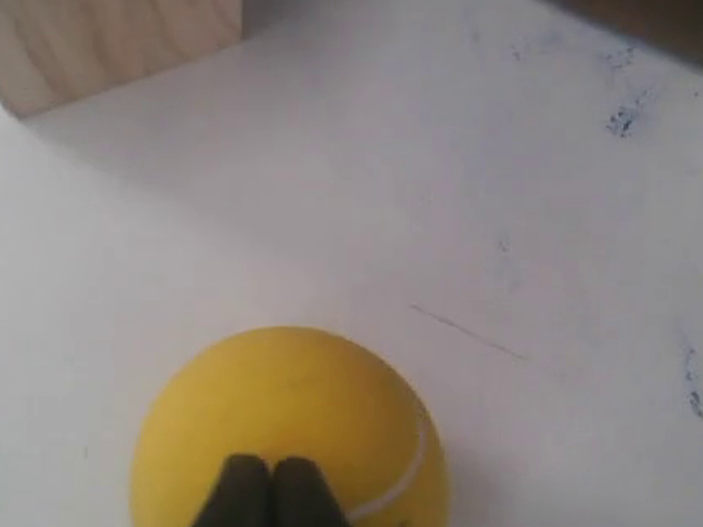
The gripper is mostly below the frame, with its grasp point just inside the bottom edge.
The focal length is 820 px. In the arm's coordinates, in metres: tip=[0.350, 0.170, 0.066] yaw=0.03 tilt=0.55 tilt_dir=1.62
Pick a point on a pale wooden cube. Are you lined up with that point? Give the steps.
Pale wooden cube: at (62, 20)
Spot straight below the gripper: (266, 503)
Offset right in the image ≈ -0.043 m
Offset up in the image ≈ 0.097 m
Image right, in the arm's axes = (cos(yaw), sin(yaw)) = (cos(0.03), sin(0.03)) = (1.000, 0.030)
Image up, in the arm's axes = (-sin(yaw), cos(yaw)) = (-0.030, 1.000)
Move = offset right · image right + offset up · image up = -0.043 · (1.000, 0.030) + 0.097 · (-0.030, 1.000) = (-0.046, 0.096) m
Target = tip + move = (0.350, 0.170) + (-0.046, 0.096) = (0.304, 0.266) m
Length of the move = √((-0.046)² + 0.096²) = 0.106 m
Lined up (within 0.02 m)? 0.106 ≥ 0.02, so no
